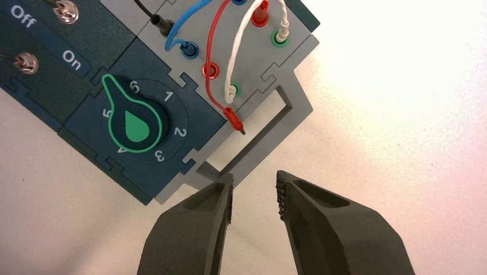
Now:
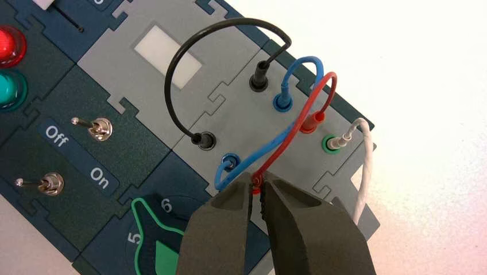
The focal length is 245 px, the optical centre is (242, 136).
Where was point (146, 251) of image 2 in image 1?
[117, 118]
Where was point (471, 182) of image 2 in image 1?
[406, 92]
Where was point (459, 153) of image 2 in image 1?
[403, 67]
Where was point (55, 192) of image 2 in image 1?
[32, 71]
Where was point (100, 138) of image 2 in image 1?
[67, 21]
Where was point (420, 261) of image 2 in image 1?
[353, 155]
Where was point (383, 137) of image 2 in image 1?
[340, 48]
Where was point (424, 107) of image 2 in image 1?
[382, 20]
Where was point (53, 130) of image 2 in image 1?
[19, 10]
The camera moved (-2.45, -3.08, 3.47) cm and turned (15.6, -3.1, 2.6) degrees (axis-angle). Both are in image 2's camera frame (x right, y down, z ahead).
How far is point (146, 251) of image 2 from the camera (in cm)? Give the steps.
Match in image 1: (117, 118)
Lens distortion: small
Corrected for the turn = (117, 118) rotated by (-15.6, 3.1, -2.6) degrees = (132, 190)
Disparity in y = 190 - 251 = -61 px
Pixels from centre = 190 - 136 = 54 px
Depth = (focal length * move down - pixels from centre * move ahead) / disparity = (245 * (-3.08) - 54 * 3.47) / (-61) = (-754.6 - 187.38) / (-61) = -941.98 / (-61) = 15.4 cm
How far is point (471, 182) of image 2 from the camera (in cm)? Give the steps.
Match in image 1: (406, 92)
Lens distortion: small
Corrected for the turn = (406, 92) rotated by (-15.6, 3.1, -2.6) degrees = (422, 151)
Disparity in x = 422 - 471 = -49 px
Pixels from centre = 422 - 242 = 180 px
Depth = (focal length * move right - pixels from centre * move ahead) / disparity = (245 * (-2.45) - 180 * 3.47) / (-49) = (-600.25 - 624.6) / (-49) = -1224.85 / (-49) = 25.0 cm
